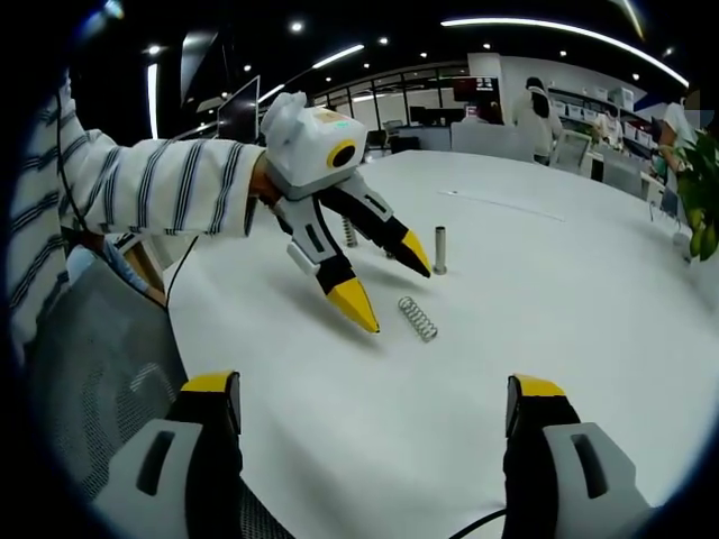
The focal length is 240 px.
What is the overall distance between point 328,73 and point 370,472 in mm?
6581

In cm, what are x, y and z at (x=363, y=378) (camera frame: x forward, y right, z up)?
(18.4, -0.5, -8.7)

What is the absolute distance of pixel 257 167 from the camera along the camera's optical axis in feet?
0.653

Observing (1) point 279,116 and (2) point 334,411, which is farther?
(2) point 334,411

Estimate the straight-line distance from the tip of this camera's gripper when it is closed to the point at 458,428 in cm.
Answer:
7.8

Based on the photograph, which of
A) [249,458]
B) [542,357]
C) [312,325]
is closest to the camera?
[249,458]

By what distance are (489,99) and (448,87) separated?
278.7cm

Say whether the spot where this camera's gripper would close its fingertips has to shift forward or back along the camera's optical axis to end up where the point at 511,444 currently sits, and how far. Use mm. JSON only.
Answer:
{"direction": "back", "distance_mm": 69}

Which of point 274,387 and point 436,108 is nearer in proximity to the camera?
point 274,387

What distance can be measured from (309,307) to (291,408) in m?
0.124

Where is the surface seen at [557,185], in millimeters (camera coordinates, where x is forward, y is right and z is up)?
(524, 581, 273)

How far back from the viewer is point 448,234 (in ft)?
1.162

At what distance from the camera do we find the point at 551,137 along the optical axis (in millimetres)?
1478

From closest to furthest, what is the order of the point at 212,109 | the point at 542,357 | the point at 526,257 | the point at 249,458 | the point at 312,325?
the point at 249,458
the point at 542,357
the point at 312,325
the point at 526,257
the point at 212,109

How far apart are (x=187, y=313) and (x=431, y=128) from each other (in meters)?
4.908

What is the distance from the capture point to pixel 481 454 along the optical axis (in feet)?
0.376

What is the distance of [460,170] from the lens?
684mm

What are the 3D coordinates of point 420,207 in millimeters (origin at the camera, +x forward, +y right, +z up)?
(457, 103, 135)

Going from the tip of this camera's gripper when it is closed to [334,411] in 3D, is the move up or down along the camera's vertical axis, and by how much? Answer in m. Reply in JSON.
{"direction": "down", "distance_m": 0.046}

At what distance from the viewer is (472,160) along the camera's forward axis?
0.822m

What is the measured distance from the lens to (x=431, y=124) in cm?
428.0

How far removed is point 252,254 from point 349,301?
1.017ft

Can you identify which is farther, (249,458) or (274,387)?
(274,387)

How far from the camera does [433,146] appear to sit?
4056mm

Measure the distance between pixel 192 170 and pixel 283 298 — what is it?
0.190 m

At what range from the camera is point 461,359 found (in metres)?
0.183

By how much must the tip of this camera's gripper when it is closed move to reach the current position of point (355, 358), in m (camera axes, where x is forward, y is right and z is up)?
(0.077, -0.016, -0.014)
